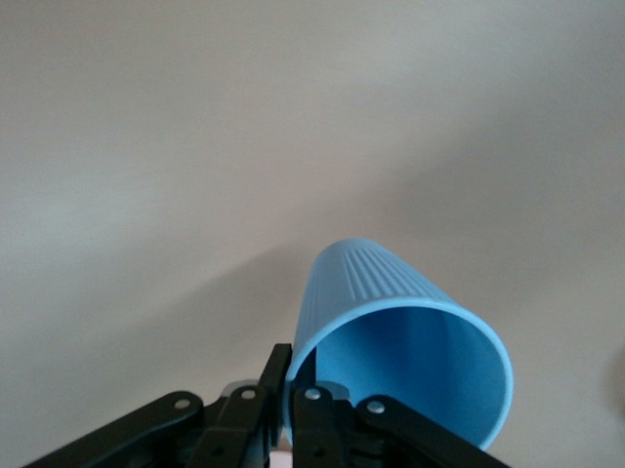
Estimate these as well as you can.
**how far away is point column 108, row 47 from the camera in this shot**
29.0 cm from the camera.

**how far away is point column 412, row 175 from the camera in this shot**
34.0 cm from the camera.

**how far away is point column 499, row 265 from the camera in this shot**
36.9 cm from the camera.

